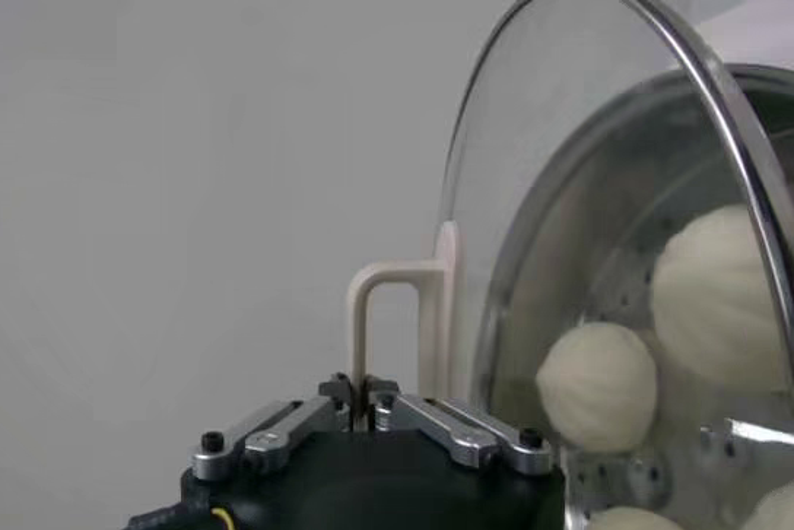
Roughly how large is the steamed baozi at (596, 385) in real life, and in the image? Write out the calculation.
Physical size ≈ 7.7 cm
Opposite edges: (596, 321), (596, 453)
Size in pixels = 453 - 321 = 132 px
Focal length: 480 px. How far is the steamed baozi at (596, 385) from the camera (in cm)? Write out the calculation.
Distance = focal length * physical size / size in pixels = 480 * 7.7 / 132 = 28.0 cm
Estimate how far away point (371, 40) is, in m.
0.495
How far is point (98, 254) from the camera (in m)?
0.511
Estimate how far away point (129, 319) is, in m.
0.516
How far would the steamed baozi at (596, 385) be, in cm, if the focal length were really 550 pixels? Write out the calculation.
Distance = focal length * physical size / size in pixels = 550 * 7.7 / 132 = 32.1 cm
